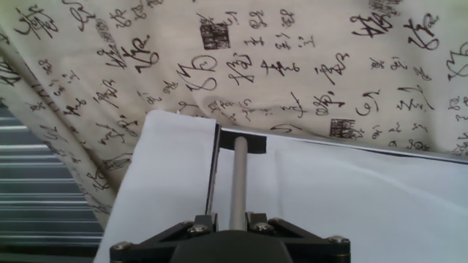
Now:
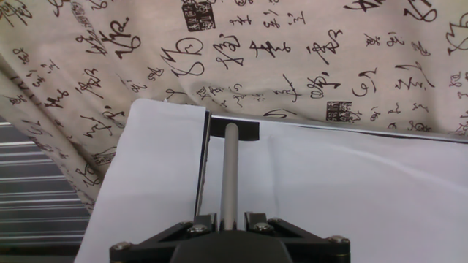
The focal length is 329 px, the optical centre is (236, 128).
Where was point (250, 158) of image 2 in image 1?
[258, 170]
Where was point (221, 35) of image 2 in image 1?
[234, 54]
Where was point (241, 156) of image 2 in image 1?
[249, 168]
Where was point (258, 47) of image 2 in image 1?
[269, 66]
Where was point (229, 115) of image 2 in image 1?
[238, 128]
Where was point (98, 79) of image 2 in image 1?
[115, 90]
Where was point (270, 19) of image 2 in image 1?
[281, 41]
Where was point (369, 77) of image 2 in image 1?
[372, 97]
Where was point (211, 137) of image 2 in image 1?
[221, 149]
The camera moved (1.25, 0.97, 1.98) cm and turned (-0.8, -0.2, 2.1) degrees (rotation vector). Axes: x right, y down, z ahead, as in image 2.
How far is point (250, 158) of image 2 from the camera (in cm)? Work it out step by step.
In image 1: (258, 170)
Lens distortion: small
With the camera's turn undone = (258, 170) rotated by (0.8, 0.2, -2.1) degrees = (261, 164)
Shift in x = 261 - 250 = 11 px
Pixels from centre = 261 - 236 = 25 px
Depth = (focal length * move right - pixels from centre * move ahead) / shift = (329 * 1.25 - 25 * 1.98) / 11 = (411.25 - 49.5) / 11 = 361.75 / 11 = 32.9 cm
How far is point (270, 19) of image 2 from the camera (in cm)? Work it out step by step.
In image 1: (281, 41)
Lens distortion: small
With the camera's turn undone = (281, 41) rotated by (0.8, 0.2, -2.1) degrees = (279, 34)
Shift in y = 34 - 19 = 15 px
Pixels from centre = 34 - 128 = -94 px
Depth = (focal length * move down - pixels from centre * move ahead) / shift = (329 * 0.97 - (-94) * 1.98) / 15 = (319.13 - (-186.12)) / 15 = 505.25 / 15 = 33.7 cm
